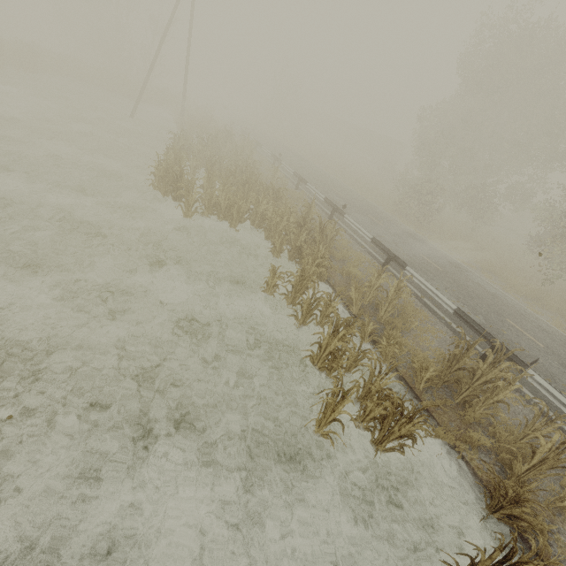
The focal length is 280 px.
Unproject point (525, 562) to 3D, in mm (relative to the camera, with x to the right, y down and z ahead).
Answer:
(2947, 3387, 3436)

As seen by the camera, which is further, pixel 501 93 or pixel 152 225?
pixel 501 93

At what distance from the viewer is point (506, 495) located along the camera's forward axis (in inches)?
177

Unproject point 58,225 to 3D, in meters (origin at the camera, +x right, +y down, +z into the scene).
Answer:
(-6.92, -1.79, 8.73)

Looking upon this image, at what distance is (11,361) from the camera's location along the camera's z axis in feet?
16.6

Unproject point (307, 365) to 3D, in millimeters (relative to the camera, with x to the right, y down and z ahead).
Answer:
(624, 2123, 7266)

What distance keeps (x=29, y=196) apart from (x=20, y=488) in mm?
9400

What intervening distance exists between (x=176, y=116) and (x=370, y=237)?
23999mm

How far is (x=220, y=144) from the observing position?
19609 mm

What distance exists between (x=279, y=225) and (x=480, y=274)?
43.9 feet

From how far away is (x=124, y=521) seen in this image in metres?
3.84

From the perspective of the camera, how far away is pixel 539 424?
5867mm

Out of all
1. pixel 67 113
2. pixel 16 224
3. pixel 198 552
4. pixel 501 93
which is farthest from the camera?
pixel 501 93

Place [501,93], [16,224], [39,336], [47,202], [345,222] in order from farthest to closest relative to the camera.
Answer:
1. [501,93]
2. [345,222]
3. [47,202]
4. [16,224]
5. [39,336]

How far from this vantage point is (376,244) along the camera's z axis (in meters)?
13.0

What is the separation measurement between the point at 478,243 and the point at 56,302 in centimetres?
2751

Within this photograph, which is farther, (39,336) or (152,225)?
(152,225)

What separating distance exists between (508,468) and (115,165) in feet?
59.5

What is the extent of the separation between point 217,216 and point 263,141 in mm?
24251

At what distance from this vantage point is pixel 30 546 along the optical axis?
340cm

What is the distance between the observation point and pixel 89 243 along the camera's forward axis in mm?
8492

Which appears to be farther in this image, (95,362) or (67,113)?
(67,113)

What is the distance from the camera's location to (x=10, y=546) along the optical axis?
3.35 metres
